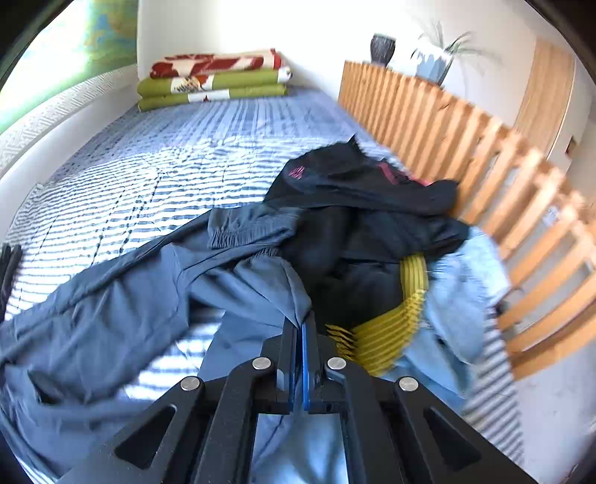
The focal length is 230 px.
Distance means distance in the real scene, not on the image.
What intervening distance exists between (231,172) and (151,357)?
39.9cm

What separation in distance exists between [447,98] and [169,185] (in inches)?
25.58

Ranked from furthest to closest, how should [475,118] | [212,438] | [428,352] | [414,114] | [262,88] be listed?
[262,88], [414,114], [475,118], [428,352], [212,438]

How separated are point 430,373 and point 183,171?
593mm

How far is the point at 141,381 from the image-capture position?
0.18 m

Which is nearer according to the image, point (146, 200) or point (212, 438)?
point (212, 438)

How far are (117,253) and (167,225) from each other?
0.347 feet

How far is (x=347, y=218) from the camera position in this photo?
0.29 meters

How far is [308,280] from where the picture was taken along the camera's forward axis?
0.764 feet

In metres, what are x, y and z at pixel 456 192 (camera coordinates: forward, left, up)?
(0.374, -0.318, 0.127)

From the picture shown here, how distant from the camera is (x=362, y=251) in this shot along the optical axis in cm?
26.8

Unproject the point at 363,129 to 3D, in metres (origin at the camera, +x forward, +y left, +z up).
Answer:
(0.754, -0.240, 0.476)

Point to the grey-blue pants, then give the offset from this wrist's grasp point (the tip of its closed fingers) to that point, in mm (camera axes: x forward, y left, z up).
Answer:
[112,298], offset (85, 238, -17)

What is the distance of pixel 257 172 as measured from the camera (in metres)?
0.47

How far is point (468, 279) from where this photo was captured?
28.2 cm

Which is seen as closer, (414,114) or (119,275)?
(119,275)

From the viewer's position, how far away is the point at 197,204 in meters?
0.39

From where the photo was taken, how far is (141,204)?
378 mm
